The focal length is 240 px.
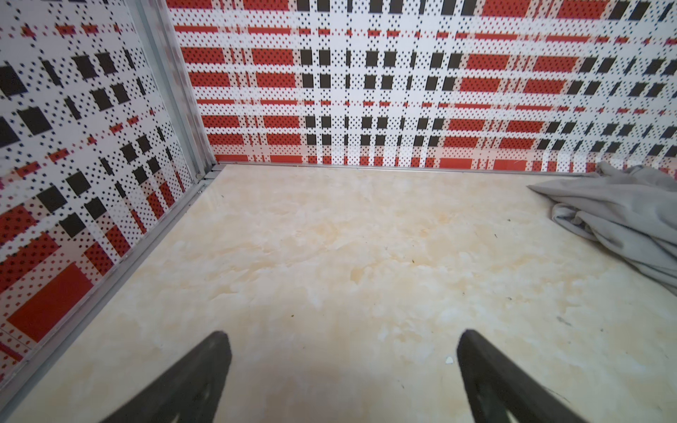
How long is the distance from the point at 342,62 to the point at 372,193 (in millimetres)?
216

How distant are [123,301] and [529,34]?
638mm

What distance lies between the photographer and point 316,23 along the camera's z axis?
37.2 centimetres

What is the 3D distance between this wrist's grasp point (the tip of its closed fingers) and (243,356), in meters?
0.15

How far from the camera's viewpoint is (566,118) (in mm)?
455

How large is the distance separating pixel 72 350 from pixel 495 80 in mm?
632

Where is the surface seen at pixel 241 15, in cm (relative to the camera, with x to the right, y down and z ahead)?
(-15.8, -28.0, 36.5)

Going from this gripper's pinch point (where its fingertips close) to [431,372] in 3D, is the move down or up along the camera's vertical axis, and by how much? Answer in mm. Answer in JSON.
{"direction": "down", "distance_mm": 73}

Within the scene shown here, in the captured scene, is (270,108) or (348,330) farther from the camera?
(270,108)

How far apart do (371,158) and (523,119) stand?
299 mm

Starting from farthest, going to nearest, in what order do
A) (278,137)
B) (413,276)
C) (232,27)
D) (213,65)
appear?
1. (278,137)
2. (213,65)
3. (232,27)
4. (413,276)

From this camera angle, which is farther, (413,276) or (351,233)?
(351,233)

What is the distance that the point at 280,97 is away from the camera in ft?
1.43

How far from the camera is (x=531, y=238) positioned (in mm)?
316

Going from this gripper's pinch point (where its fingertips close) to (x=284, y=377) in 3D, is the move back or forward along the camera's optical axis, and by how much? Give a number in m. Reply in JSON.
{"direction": "forward", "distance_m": 0.094}

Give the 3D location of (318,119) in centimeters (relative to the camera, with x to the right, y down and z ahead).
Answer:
(-4.7, -16.3, 46.1)

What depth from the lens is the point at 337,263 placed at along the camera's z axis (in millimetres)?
278

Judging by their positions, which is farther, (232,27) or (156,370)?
(232,27)

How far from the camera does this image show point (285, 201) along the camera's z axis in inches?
14.55

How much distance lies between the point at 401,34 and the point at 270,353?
44.6cm

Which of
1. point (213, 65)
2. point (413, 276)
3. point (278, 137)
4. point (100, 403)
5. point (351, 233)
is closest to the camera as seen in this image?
point (100, 403)

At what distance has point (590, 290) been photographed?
0.26 metres

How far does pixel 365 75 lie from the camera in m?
0.42

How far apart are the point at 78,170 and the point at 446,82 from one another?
54.3 cm

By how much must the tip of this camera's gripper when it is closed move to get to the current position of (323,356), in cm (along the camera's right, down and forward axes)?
(-1.6, 6.5, 10.6)

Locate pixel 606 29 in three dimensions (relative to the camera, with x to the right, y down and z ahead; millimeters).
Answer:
(413, -264, 370)

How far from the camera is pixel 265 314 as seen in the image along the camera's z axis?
0.744 ft
